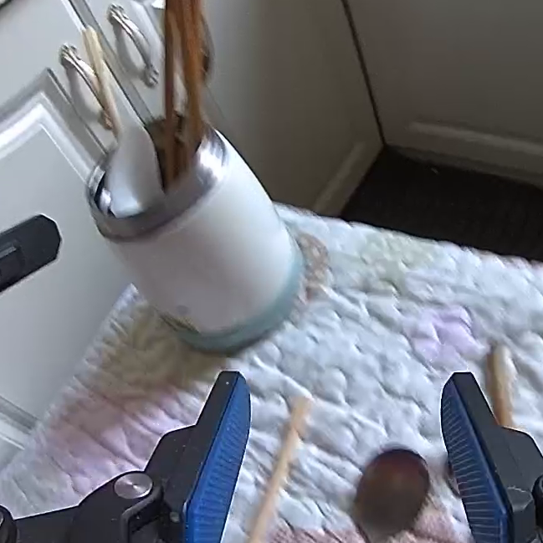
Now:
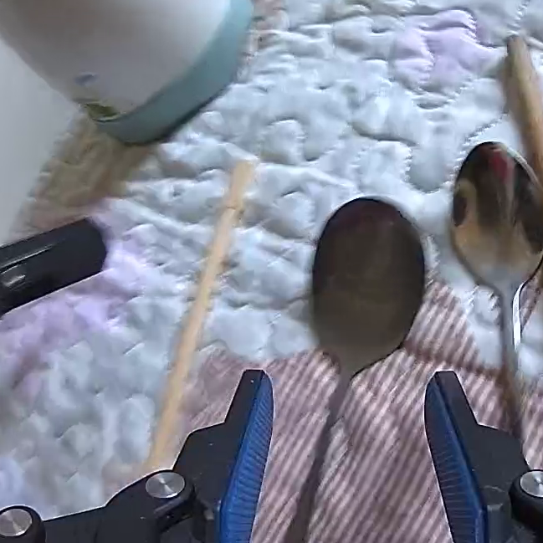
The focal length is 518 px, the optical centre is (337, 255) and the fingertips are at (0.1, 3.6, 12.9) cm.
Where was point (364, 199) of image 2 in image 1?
[394, 446]
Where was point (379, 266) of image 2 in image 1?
[399, 480]
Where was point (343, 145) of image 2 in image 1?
[376, 399]
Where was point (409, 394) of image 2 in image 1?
out of view
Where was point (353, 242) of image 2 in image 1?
[383, 466]
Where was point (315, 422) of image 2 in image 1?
out of view
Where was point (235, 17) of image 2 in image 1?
[294, 272]
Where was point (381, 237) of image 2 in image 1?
[402, 466]
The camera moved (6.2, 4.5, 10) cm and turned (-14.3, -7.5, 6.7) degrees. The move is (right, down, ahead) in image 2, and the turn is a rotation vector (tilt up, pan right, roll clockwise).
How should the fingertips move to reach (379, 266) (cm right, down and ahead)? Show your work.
Same point in image 1: (399, 480)
Lens distortion: too large to triangulate
Depth ≈ 15.6 cm
Right of the camera = (x - centre x) · depth / focal length = (379 - 337) · 15.6 / 518 = 1.3 cm
Down from the camera = (y - centre y) · depth / focal length = (266 - 255) · 15.6 / 518 = 0.3 cm
From the fingertips = (right, down, depth) - fingertips = (1.3, 0.3, 15.6) - (0.1, 3.6, 12.9) = (1.2, -3.3, 2.7) cm
Between the fingers? no
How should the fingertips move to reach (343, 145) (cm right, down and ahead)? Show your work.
Same point in image 1: (376, 399)
Lens distortion: too large to triangulate
Depth ≈ 18.8 cm
Right of the camera = (x - centre x) · depth / focal length = (343 - 337) · 18.8 / 518 = 0.2 cm
Down from the camera = (y - centre y) · depth / focal length = (145 - 255) · 18.8 / 518 = -4.0 cm
From the fingertips = (right, down, depth) - fingertips = (0.2, -4.0, 18.8) - (0.1, 3.6, 12.9) = (0.1, -7.6, 5.9) cm
Between the fingers? no
